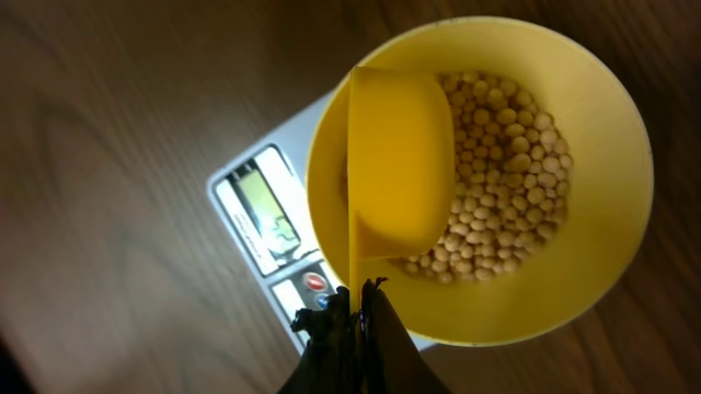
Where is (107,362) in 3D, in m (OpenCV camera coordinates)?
(-0.191, 0.134, 0.280)

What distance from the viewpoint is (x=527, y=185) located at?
0.153 meters

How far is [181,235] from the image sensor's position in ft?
0.825

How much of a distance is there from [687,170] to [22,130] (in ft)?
1.432

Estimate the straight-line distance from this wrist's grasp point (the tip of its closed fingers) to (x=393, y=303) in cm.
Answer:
6.0

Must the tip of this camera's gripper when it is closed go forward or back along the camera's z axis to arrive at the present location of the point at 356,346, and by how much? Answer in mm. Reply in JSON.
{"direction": "back", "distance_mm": 23}

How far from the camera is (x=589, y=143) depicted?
13.7 cm

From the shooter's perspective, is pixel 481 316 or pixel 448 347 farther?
pixel 448 347

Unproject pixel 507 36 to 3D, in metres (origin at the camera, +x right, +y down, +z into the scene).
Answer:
(0.057, -0.057, 0.126)

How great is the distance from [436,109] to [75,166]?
28.2 cm

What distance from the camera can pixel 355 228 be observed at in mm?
94

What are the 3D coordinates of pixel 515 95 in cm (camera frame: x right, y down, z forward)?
(7.2, -4.3, 15.2)

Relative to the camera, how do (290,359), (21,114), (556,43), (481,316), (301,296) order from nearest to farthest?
(556,43) < (481,316) < (301,296) < (290,359) < (21,114)

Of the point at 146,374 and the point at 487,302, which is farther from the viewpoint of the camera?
the point at 146,374

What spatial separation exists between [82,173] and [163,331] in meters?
0.133

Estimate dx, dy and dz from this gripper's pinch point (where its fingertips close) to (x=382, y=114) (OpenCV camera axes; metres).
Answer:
(0.010, -0.056, 0.000)

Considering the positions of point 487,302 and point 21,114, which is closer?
point 487,302

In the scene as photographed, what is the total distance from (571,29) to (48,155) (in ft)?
1.182

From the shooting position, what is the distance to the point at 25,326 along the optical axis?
0.965ft

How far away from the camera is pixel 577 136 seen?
14.2 cm

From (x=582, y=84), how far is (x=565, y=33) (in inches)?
3.30

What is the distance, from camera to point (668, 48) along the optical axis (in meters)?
0.179

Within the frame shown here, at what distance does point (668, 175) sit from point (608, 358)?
10.8cm

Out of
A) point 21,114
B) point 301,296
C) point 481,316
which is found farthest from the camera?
point 21,114

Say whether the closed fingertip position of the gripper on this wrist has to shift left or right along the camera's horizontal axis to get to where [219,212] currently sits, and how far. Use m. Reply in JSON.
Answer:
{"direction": "left", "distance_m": 0.081}

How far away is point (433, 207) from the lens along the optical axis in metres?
0.098

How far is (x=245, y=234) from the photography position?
224 mm
